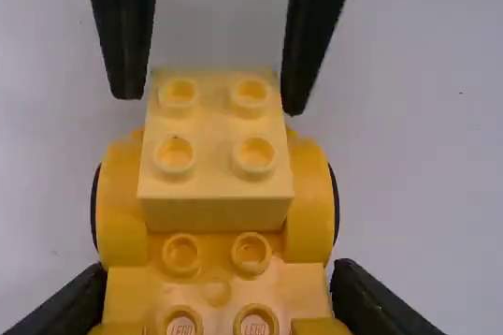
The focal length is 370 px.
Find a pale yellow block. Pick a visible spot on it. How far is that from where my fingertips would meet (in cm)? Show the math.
Where the fingertips would meet: at (222, 282), depth ≈ 9.5 cm
Pale yellow block: at (213, 127), depth ≈ 8.4 cm
Forward = object depth - fingertip depth = 8.4 - 9.5 = -1.1 cm
Right of the fingertips ≈ -0.2 cm
Down from the fingertips ≈ -3.9 cm
Total distance = sqrt(forward^2 + right^2 + down^2) = sqrt((-1.1)^2 + (-0.2)^2 + (-3.9)^2) = 4.1 cm
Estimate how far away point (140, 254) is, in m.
0.083
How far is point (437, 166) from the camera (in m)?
0.124
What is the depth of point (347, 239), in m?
0.110
